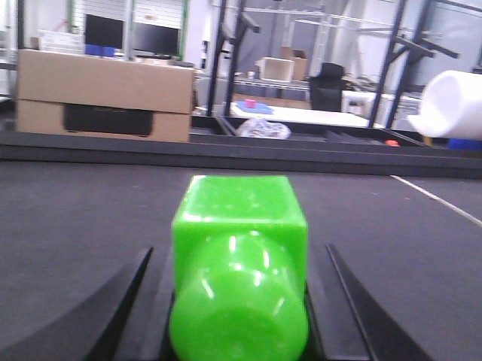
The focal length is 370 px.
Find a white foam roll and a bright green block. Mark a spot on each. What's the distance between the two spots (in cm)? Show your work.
White foam roll: at (451, 101), depth ≈ 175.8 cm
Bright green block: at (239, 226), depth ≈ 9.5 cm
Offset in the image plane ≈ 107.1 cm
Depth offset = 175.8 − 9.5 = 166.3 cm
Distance = √(offset in the image plane² + depth offset²) = √(107.1² + 166.3²) = 197.8 cm
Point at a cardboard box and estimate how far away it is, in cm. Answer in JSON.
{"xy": [105, 94], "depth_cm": 99.4}
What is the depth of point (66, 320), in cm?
8.1
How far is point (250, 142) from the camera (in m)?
1.358
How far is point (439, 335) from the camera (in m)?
0.548
